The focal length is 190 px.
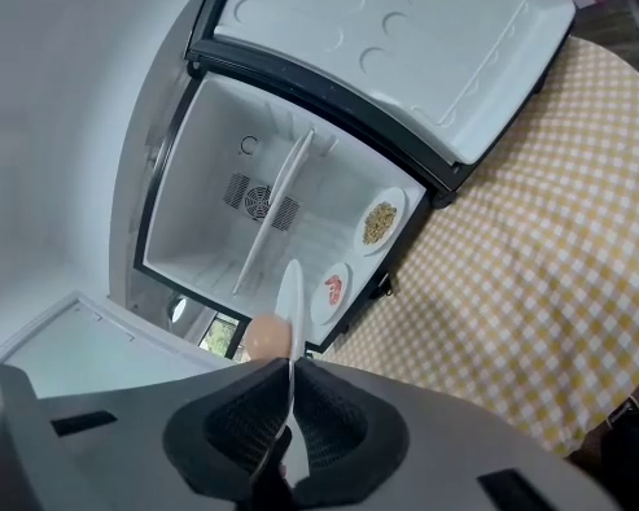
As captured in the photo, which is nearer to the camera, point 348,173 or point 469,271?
point 469,271

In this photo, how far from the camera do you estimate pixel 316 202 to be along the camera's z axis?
51.0cm

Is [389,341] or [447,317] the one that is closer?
[447,317]

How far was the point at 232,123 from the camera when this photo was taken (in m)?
0.37

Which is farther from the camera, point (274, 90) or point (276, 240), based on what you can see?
point (276, 240)

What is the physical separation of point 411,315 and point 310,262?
1.042 ft

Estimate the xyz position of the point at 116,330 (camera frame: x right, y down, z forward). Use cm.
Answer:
(-152.7, 55.9, 96.0)

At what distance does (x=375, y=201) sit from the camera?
1.443ft

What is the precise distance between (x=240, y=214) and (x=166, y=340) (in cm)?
137.8

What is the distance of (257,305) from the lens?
0.40m

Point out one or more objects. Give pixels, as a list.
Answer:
- plate (292, 296)

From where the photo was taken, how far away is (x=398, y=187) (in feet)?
1.20

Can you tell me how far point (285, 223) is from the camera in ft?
1.71

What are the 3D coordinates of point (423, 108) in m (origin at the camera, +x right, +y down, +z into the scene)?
(0.124, -0.170, 0.189)

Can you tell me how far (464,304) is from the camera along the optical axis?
0.23 metres

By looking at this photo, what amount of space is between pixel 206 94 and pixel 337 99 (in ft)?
0.72

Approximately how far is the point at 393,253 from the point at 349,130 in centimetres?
22.3

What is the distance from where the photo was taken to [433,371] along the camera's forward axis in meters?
0.22
